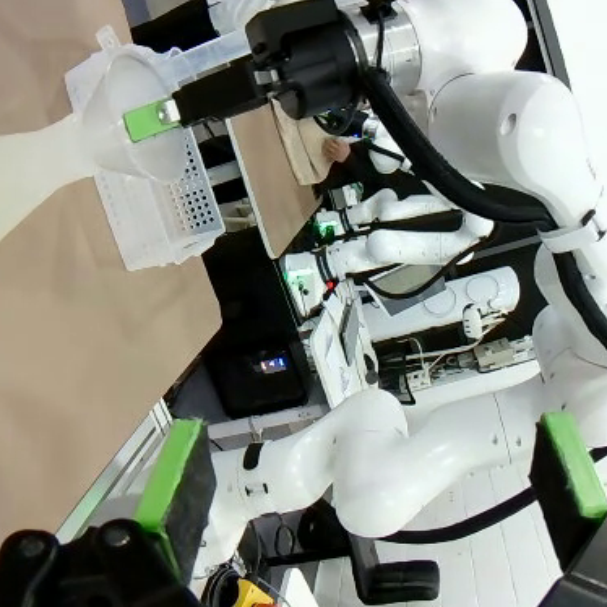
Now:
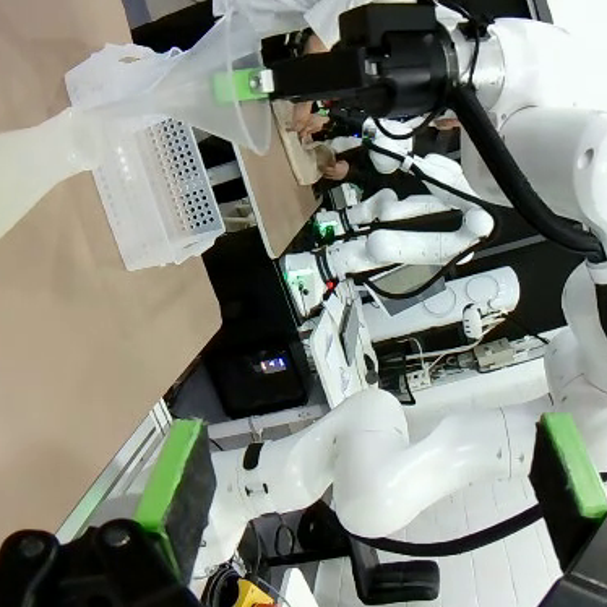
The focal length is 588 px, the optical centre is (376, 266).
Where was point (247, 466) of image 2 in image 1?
[247, 466]
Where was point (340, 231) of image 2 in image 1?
[339, 231]
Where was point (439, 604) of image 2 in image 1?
[438, 604]
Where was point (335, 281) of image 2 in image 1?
[335, 281]
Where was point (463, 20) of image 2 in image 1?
moved
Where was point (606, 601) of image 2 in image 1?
on the gripper
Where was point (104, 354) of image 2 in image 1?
[104, 354]
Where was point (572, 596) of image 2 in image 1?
on the gripper
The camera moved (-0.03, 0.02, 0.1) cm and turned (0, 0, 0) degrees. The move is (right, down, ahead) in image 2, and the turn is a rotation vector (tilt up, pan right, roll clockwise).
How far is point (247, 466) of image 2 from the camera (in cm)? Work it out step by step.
Same point in image 1: (247, 466)
Lens distortion: too large to triangulate
Depth by eye ≈ 80.4 cm
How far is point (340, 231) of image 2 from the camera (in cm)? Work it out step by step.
Same point in image 1: (339, 231)
Lens distortion: small
With the camera's turn undone = (339, 231) rotated by (0, 0, 0) degrees = (339, 231)
Shift in x = 339 - 340 = -1 px, too small to triangulate
Depth by eye ≈ 263.7 cm
